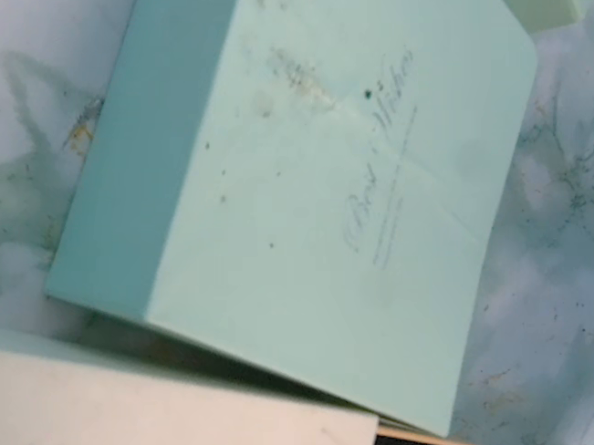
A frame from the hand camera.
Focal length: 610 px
Query: If you measured straight from the surface at (440, 211) to the surface at (327, 195) with a ruler, what would you get?
Result: about 1.5in
Query: closer to camera: the surface at (509, 279) or the surface at (265, 175)?
Result: the surface at (265, 175)
Query: Need to know the nearer one: the surface at (188, 251) or the surface at (327, 195).
Result: the surface at (188, 251)
Query: The surface at (340, 119) — depth?
Result: about 4.8in
